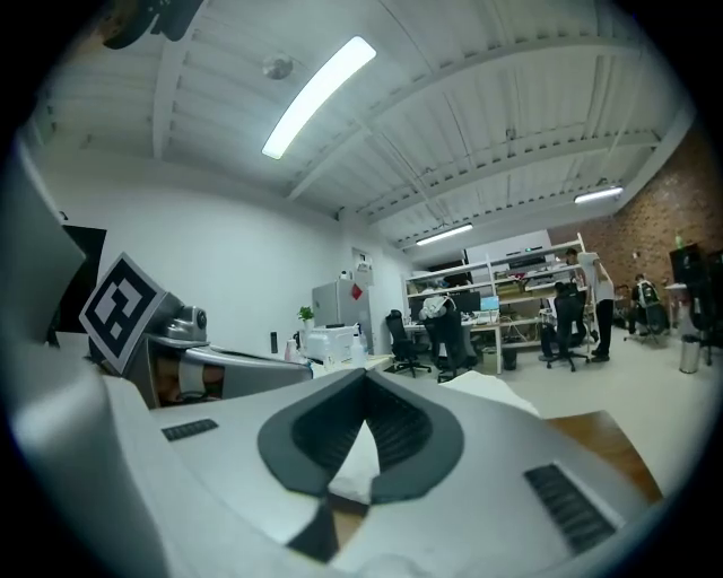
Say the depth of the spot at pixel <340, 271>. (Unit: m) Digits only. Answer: 2.522
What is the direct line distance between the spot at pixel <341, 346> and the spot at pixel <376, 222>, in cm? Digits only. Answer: 235.5
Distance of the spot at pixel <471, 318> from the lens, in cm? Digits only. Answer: 261.3
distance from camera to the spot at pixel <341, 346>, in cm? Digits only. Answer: 118.0
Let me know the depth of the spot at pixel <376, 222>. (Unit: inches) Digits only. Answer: 113.4
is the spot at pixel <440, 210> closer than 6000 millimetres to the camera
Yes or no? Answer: Yes.
